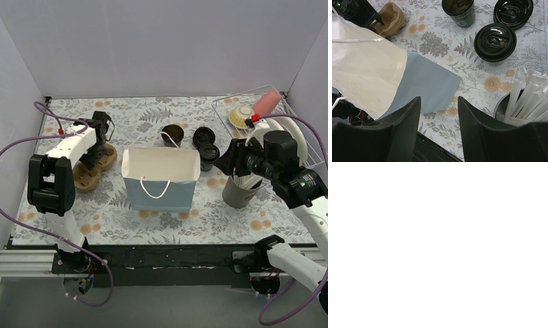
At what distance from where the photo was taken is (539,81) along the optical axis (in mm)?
159

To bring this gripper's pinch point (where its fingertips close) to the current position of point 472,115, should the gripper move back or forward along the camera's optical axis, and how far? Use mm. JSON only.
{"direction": "back", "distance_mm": 59}

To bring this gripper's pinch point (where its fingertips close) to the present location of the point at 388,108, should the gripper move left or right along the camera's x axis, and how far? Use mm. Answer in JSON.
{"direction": "left", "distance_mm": 68}

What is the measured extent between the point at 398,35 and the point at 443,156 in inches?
18.95

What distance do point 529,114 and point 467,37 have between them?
0.935 ft

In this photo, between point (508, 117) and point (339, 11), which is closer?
point (508, 117)

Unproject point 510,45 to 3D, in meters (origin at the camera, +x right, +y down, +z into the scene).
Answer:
(0.147, -0.077, 0.274)

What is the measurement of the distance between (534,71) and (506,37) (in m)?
0.151

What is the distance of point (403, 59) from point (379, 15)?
0.366 metres

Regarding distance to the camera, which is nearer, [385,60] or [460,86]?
[385,60]

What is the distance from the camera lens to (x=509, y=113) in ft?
0.797

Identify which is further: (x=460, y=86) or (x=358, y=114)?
(x=358, y=114)

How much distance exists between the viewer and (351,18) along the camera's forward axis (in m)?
0.390

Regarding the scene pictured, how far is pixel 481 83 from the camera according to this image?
15.23 inches

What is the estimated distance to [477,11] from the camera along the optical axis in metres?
0.424

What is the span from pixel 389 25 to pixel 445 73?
0.385 metres

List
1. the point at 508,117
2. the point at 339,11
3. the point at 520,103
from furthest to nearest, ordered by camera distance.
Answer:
the point at 339,11, the point at 508,117, the point at 520,103

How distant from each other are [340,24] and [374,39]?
0.103 meters

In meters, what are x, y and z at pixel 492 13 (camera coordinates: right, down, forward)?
(0.160, -0.213, 0.403)

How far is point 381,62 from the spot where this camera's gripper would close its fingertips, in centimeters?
10.1

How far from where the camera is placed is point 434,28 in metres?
0.483

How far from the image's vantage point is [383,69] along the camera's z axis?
0.183 m

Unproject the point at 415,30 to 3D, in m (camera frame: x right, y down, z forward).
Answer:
(-0.098, -0.202, 0.518)

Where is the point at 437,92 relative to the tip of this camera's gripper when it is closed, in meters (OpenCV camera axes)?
(-0.005, 0.005, 0.162)

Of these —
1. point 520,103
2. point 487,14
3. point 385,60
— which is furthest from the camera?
point 487,14

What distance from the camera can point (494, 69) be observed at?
0.377 meters

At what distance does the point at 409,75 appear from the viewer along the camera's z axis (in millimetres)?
192
